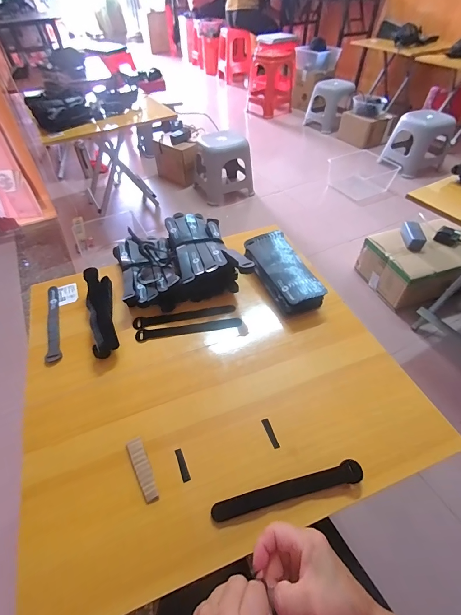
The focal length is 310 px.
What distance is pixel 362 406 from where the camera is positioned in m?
0.476

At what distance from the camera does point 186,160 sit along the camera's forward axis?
1805 millimetres

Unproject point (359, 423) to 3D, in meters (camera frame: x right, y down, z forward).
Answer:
(0.190, 0.172, 0.458)

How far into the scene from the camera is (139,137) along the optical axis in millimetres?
2226

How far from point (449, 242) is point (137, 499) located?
1.392m

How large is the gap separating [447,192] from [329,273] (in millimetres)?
601

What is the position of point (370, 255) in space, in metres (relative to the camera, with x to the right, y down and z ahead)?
(0.568, -0.207, 1.287)

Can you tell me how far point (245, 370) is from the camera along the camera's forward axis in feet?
1.651

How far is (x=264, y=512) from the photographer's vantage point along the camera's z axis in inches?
15.18

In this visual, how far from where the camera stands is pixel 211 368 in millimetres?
508

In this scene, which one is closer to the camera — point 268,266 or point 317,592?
point 317,592

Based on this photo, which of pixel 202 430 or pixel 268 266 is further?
pixel 268 266

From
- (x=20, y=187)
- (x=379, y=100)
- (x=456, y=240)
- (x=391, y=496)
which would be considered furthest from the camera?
(x=379, y=100)

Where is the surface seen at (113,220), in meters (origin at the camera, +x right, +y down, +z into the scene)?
(-0.597, -0.438, 1.554)

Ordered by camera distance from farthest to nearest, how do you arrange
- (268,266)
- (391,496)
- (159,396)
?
1. (391,496)
2. (268,266)
3. (159,396)

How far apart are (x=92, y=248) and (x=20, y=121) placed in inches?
52.42

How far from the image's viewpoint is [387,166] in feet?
6.444

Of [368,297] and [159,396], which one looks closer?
[159,396]

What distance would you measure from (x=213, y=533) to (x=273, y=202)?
180.9 cm

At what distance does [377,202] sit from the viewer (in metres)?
1.904

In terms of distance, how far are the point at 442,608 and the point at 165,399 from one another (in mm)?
797

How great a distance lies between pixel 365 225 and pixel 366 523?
1448mm

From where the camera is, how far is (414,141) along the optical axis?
77.42 inches
